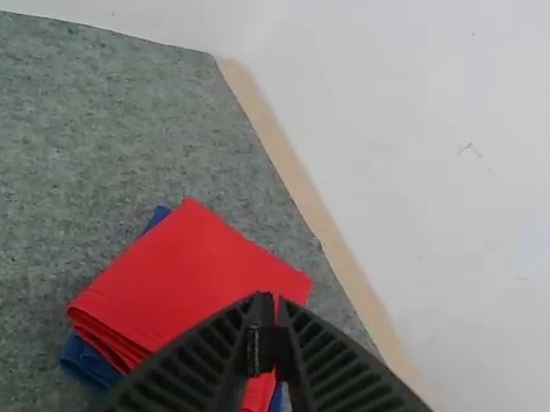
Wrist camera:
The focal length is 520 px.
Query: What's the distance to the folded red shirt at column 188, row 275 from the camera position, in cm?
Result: Around 40.2 cm
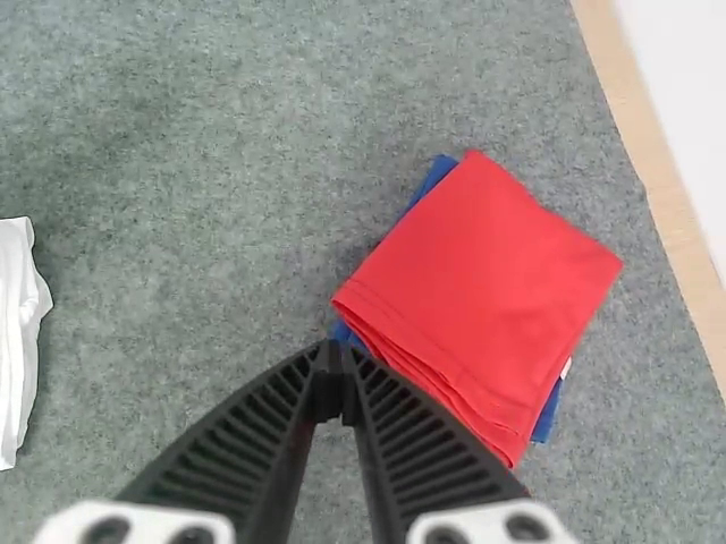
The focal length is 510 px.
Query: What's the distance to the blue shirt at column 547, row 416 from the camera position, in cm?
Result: Around 34.2 cm
